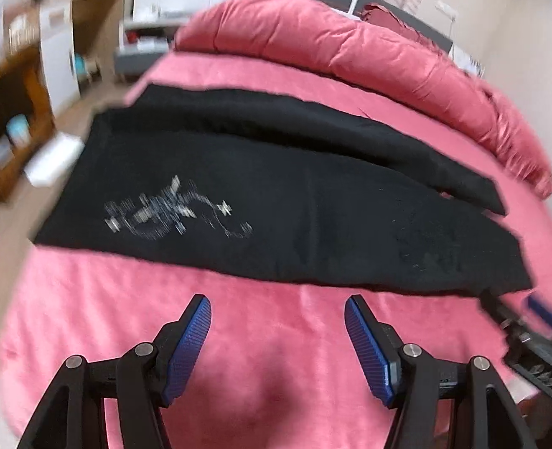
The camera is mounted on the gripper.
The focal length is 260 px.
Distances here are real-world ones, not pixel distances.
The distance separating point (177, 23) and point (459, 180) is roughly 170cm.
From the viewpoint of this photo, point (344, 186) is 32cm away.
The depth of point (177, 23) is 115cm.
